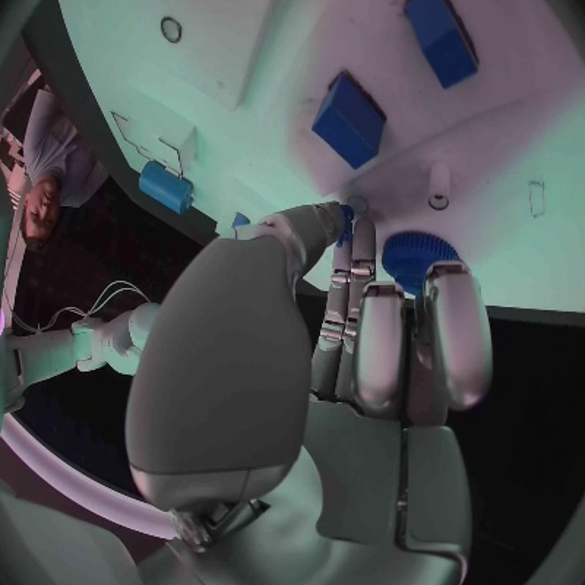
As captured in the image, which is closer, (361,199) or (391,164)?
(391,164)

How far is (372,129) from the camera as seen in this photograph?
5.6 cm

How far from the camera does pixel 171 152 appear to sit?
4.64 inches

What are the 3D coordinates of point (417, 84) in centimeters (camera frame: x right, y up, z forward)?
(3.9, 5.2, 4.2)

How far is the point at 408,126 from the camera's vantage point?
2.23 inches

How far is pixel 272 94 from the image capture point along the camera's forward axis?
0.248ft

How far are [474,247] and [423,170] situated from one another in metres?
0.06

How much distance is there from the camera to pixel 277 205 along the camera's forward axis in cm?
16.9

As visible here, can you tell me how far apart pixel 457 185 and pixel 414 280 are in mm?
68

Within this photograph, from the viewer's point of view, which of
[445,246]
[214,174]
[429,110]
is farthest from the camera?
[214,174]

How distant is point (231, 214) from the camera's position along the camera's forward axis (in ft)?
0.74

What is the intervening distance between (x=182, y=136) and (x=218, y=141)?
0.03 metres

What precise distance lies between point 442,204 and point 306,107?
6.7cm

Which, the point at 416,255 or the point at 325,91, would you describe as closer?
the point at 325,91

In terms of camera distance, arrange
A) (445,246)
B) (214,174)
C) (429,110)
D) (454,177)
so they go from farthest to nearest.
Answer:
(214,174)
(445,246)
(454,177)
(429,110)

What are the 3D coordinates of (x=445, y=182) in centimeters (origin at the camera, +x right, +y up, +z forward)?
(6.6, 3.8, 6.6)

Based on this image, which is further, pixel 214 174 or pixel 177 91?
pixel 214 174

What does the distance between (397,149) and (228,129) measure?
10.1 centimetres

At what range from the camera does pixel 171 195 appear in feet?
0.62

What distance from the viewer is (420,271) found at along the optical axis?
0.12m

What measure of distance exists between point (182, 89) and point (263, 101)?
0.195 ft

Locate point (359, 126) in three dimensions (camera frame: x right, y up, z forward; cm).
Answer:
(2.1, 4.3, 5.4)

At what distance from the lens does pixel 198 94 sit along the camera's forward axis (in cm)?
8.9
